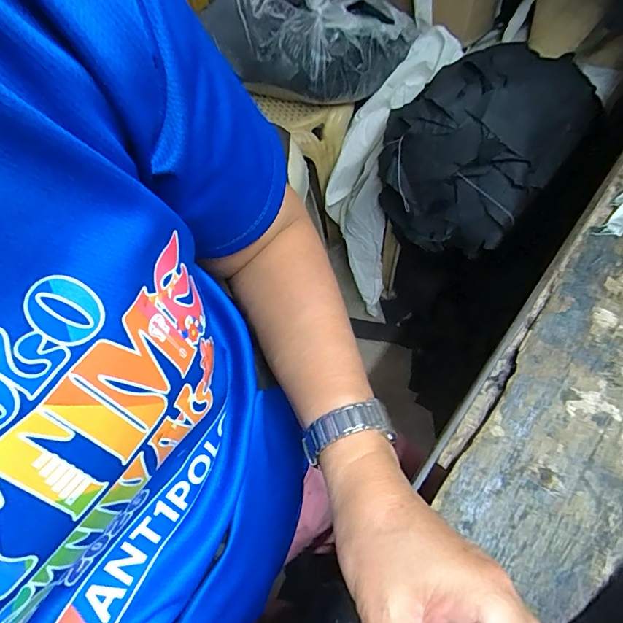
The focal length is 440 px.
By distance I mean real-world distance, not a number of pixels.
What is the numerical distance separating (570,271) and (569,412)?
130 millimetres

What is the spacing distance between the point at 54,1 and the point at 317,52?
903 mm

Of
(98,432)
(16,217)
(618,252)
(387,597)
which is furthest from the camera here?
(618,252)

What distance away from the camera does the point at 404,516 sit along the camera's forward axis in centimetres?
20.7

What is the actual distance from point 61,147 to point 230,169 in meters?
0.105

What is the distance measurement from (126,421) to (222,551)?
0.444 feet

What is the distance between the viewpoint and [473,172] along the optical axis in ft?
2.348

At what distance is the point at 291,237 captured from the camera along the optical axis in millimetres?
315

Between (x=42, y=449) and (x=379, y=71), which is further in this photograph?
(x=379, y=71)

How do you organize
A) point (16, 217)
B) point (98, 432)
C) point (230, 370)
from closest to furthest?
point (16, 217)
point (98, 432)
point (230, 370)

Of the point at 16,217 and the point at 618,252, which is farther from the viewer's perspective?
the point at 618,252

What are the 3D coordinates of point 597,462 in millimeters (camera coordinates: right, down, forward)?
(214, 114, 327)

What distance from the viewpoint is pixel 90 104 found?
0.487 ft

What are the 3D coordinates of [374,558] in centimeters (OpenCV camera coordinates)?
(2.9, 11.2, 19.8)

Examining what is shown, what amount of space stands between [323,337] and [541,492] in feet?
0.672

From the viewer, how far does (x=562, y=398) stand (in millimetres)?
349

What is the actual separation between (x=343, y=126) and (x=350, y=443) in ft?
3.102

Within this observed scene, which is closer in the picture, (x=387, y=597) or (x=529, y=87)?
(x=387, y=597)

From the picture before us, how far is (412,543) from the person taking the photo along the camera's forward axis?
197 millimetres

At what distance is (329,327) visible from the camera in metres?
0.287

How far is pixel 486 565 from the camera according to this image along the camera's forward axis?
19.1 centimetres

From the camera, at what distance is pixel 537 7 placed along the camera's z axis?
2.799 ft

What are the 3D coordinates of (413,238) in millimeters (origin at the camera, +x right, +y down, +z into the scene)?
(207, -147, 879)
